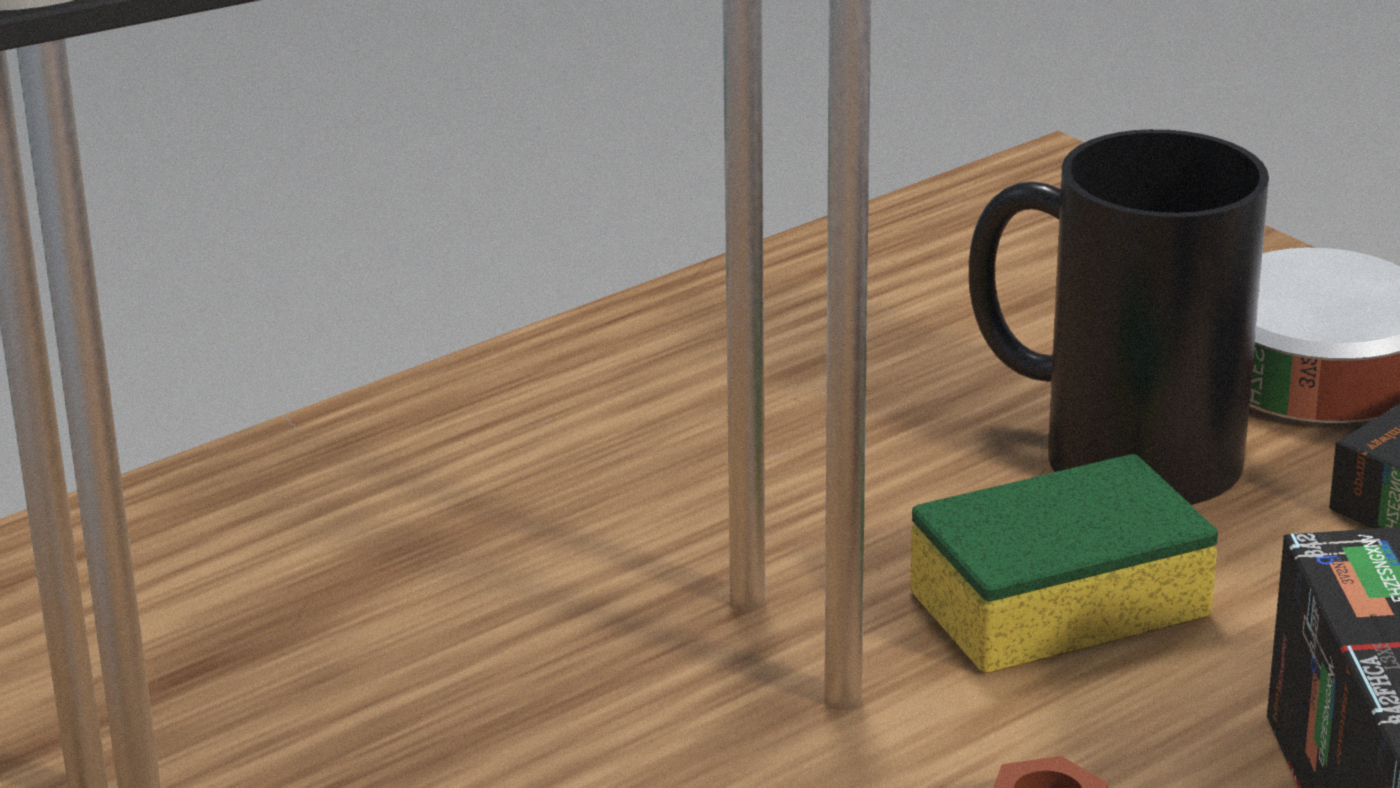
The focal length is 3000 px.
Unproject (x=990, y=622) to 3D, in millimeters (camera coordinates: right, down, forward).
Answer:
(92, 73, 955)

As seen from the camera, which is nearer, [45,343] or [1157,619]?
[45,343]

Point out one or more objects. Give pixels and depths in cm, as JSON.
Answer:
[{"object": "can", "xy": [1326, 337], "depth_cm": 108.8}, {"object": "sponge", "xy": [1062, 562], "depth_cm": 96.1}]

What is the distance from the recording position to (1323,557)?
0.897 meters

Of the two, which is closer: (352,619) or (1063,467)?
(352,619)

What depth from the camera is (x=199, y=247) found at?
3234mm

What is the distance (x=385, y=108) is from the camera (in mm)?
3548

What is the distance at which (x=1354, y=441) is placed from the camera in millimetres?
1036

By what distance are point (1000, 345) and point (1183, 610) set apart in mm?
145

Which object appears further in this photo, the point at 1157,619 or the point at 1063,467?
the point at 1063,467

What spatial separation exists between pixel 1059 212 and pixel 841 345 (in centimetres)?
18.2

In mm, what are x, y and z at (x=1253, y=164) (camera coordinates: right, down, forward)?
(191, -79, 1034)

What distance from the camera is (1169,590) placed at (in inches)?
38.54

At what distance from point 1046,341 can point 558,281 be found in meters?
2.012

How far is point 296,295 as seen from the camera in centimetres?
313.3

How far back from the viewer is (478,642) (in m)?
0.987

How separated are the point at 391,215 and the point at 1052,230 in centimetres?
211.0

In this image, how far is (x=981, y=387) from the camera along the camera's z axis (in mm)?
1131
